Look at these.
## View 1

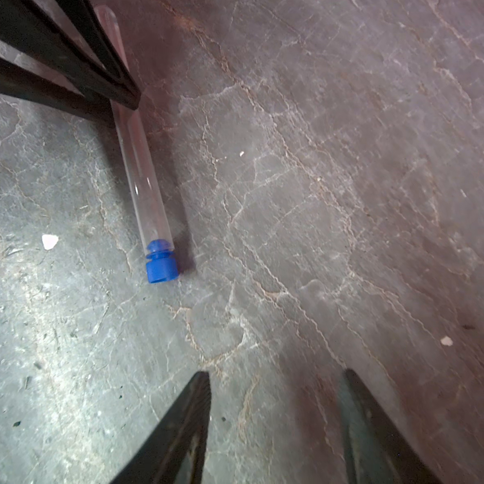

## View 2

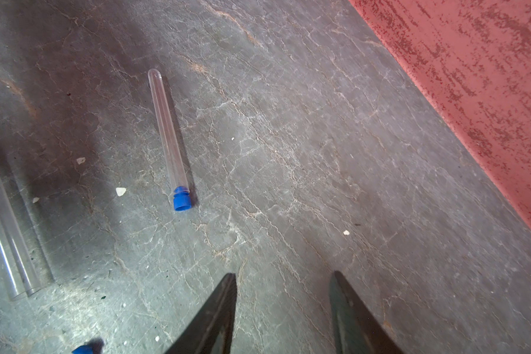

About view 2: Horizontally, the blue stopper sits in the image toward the left.
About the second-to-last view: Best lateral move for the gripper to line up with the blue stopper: left.
